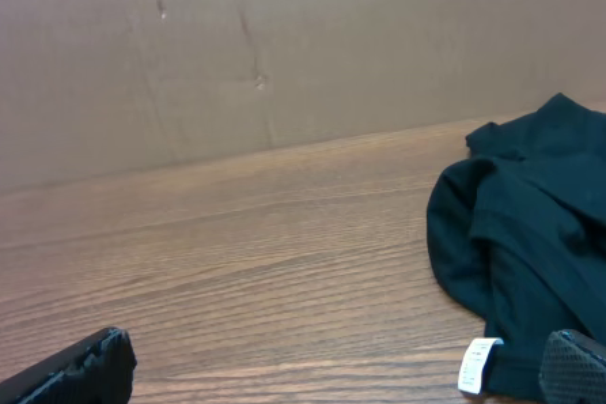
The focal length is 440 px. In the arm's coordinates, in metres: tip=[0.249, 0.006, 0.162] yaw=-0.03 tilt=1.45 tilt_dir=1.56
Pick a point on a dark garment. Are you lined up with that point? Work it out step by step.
Dark garment: pixel (602, 218)
Spot straight below the gripper: below the image
Error right in the image ≈ 0.171 m
Error up in the image ≈ 0.199 m
Image right, in the arm's axes = (cos(yaw), sin(yaw)) = (cos(-0.03), sin(-0.03)) = (1.000, -0.030)
Image up, in the arm's axes = (-sin(yaw), cos(yaw)) = (0.030, 1.000)
Move = error right · image right + error up · image up = 0.171 · (1.000, -0.030) + 0.199 · (0.030, 1.000) = (0.177, 0.194) m
New position = tip + move = (0.249, 0.006) + (0.177, 0.194) = (0.426, 0.200) m
Distance to move = √(0.177² + 0.194²) = 0.263 m
Lined up (within 0.02 m)? 0.263 ≥ 0.02, so no
